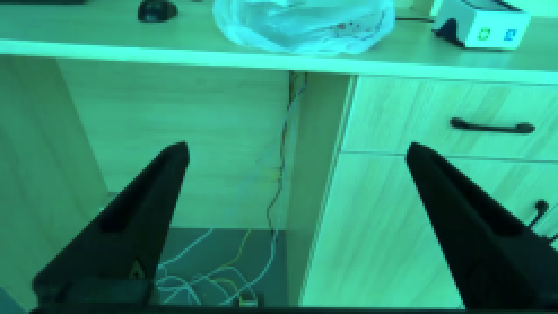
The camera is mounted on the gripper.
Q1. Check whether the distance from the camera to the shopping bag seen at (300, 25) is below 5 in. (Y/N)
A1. N

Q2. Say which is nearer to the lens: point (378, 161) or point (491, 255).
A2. Point (491, 255)

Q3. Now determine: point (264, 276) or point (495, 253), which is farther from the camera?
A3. Point (264, 276)

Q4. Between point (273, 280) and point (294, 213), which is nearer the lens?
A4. Point (294, 213)

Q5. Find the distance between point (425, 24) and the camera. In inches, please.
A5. Around 21.6 in

